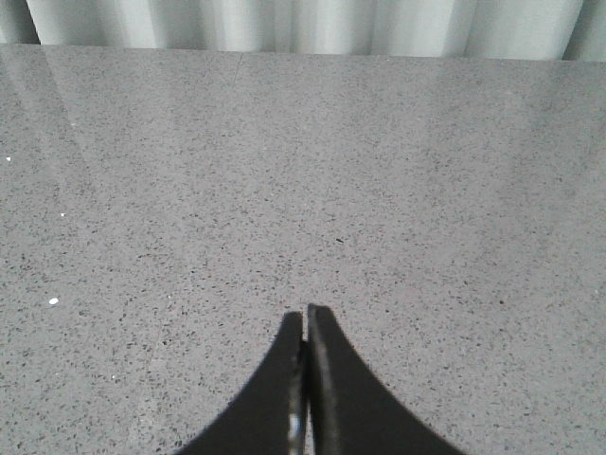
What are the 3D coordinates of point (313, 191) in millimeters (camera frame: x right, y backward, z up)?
(13, -420, 22)

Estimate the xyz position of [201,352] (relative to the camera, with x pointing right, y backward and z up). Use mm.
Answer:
(-63, -299, -87)

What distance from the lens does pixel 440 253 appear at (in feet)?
1.204

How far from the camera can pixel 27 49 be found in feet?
2.053

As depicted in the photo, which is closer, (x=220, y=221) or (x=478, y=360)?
(x=478, y=360)

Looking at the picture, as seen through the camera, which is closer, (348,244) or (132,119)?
(348,244)

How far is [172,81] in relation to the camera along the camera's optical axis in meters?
0.569

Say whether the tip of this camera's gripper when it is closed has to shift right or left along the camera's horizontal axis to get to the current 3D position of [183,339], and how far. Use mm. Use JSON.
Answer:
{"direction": "left", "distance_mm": 79}

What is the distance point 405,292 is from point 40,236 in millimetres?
287

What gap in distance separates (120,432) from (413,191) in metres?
0.297

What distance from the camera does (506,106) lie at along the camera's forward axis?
21.28 inches

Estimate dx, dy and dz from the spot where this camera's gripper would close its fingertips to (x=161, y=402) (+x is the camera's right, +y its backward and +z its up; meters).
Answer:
(-0.084, -0.158, -0.077)

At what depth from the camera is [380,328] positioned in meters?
0.315

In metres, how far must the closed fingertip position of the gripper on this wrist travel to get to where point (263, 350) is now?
0.194

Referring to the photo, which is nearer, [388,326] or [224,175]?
[388,326]

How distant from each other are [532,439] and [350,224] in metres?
0.194

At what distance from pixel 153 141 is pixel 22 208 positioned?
134 mm

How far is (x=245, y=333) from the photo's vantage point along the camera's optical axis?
310 mm

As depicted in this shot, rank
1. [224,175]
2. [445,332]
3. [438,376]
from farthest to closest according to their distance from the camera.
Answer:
1. [224,175]
2. [445,332]
3. [438,376]

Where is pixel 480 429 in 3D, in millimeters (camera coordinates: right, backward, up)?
(102, -267, -121)

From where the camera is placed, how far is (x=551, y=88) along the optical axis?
1.892ft

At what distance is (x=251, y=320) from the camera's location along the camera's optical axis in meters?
0.317

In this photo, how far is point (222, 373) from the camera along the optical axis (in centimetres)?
28.9

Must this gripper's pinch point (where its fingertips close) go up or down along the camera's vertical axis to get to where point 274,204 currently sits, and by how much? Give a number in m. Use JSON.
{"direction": "up", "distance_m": 0.043}

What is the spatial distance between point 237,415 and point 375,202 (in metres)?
0.352

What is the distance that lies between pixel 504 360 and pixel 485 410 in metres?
0.039

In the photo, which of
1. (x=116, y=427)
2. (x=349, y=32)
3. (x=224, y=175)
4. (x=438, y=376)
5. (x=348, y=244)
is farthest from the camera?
(x=349, y=32)
